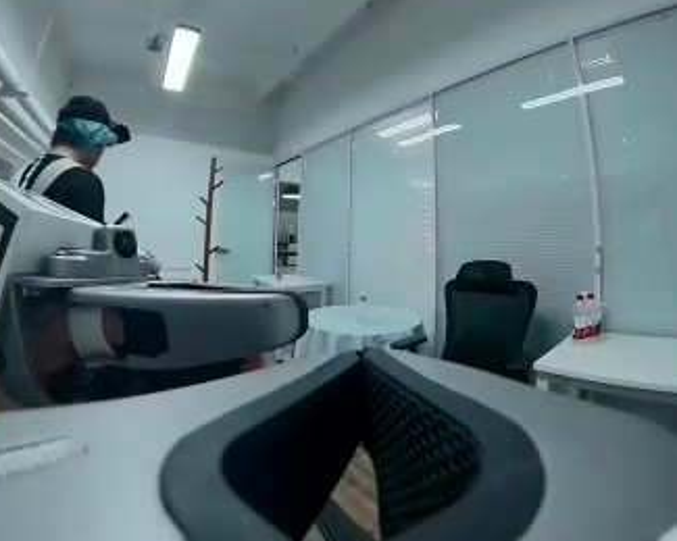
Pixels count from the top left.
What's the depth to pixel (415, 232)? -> 2.214 metres or so.
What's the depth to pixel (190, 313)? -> 0.123 metres or so.
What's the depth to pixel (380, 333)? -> 1.693 metres or so.
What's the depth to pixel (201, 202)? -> 3.914 metres or so.
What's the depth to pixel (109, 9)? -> 1.945 metres or so.
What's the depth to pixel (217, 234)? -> 4.103 metres or so.
